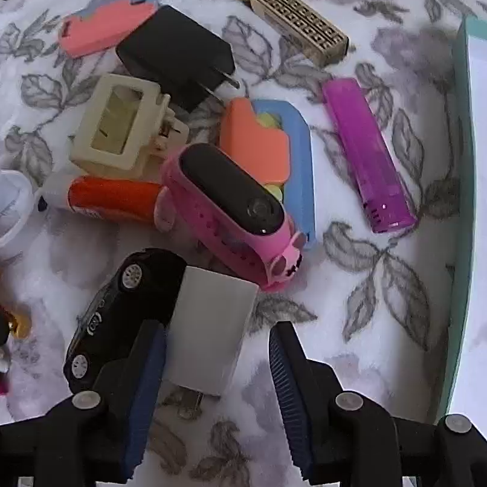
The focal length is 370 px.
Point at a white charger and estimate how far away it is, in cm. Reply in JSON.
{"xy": [210, 330], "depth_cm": 12.8}
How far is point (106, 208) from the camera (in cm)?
17.0
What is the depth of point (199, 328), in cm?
12.8
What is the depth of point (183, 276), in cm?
14.4
